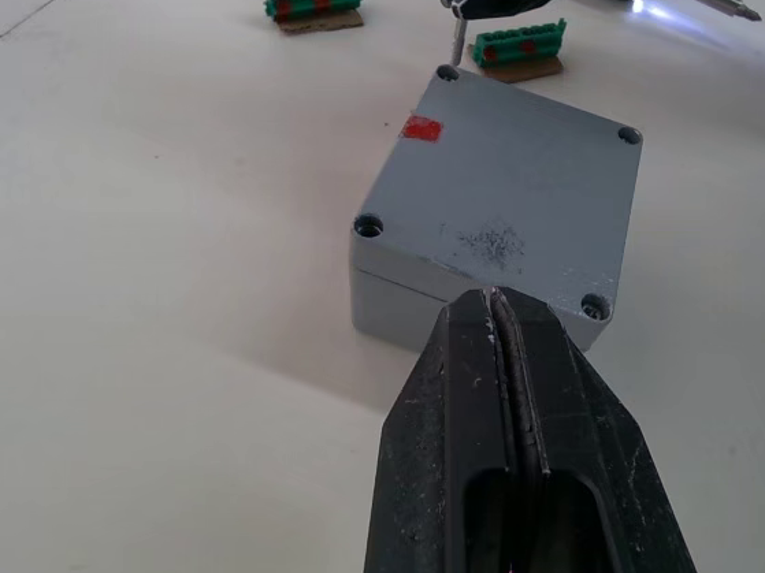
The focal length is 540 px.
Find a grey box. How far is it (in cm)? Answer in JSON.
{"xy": [512, 198], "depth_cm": 15.3}
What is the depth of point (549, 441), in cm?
6.0
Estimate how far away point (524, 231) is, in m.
0.147
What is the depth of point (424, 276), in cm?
14.4
